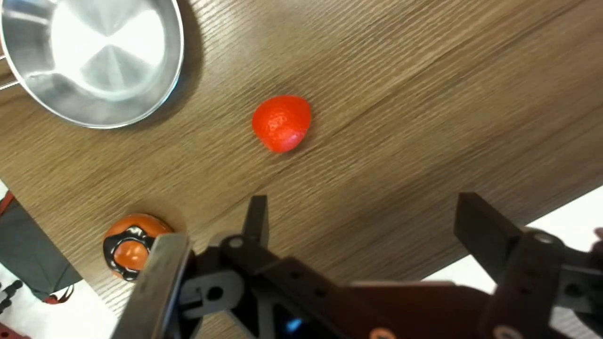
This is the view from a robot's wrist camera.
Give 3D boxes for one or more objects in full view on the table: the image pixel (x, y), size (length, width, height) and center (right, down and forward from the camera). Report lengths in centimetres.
red toy strawberry: [281, 123], [4.3, 4.1, 3.4], [-1.5, -3.6, 27.2] cm

